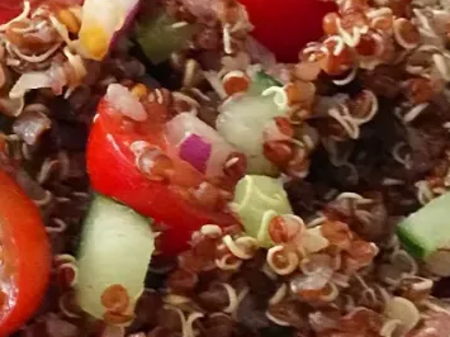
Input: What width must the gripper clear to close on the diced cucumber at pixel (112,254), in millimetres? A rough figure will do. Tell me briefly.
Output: Approximately 7 mm.
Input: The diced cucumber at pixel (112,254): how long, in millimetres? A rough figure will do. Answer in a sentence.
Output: It measures roughly 11 mm.
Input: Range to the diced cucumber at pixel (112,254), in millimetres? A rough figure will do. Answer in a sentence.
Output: The diced cucumber at pixel (112,254) sits about 191 mm away.
